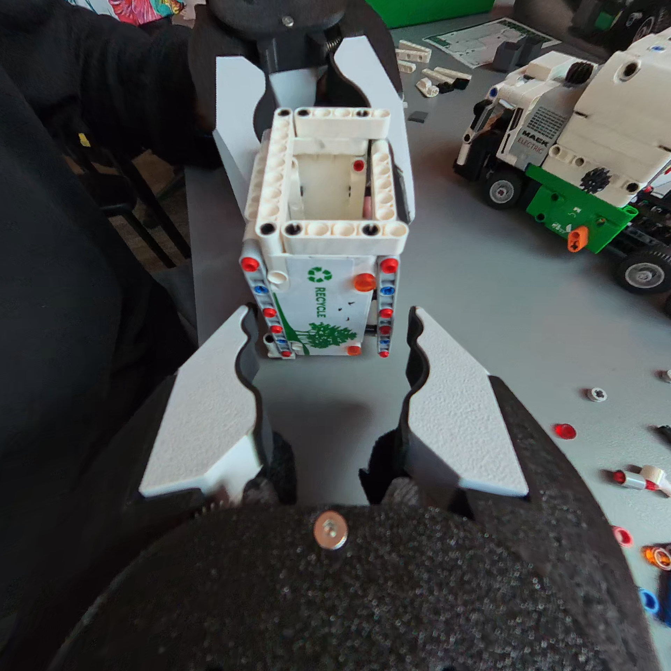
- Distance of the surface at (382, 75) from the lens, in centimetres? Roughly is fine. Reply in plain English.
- Approximately 15cm.
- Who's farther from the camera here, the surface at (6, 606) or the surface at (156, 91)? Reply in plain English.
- That's the surface at (156, 91).
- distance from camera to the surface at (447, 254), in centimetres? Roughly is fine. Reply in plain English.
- 22cm from the camera.
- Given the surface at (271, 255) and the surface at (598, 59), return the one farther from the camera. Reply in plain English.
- Looks like the surface at (598, 59).
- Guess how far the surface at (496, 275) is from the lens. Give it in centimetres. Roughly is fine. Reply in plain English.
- Its depth is about 20cm.
